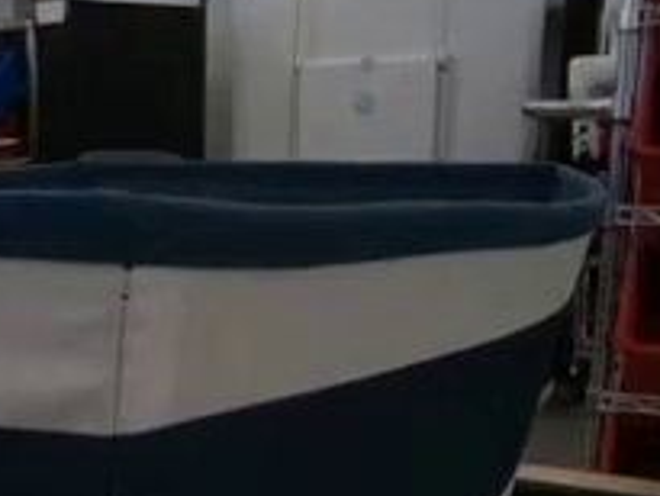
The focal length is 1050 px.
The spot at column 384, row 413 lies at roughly 23cm from the camera.
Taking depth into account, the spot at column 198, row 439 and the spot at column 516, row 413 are 16cm apart.
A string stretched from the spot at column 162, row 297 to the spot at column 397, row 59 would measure 575cm.
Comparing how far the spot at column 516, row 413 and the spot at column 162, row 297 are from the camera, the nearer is the spot at column 162, row 297.
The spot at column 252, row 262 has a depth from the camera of 18cm.
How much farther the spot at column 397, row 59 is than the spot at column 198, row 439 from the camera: 565cm.
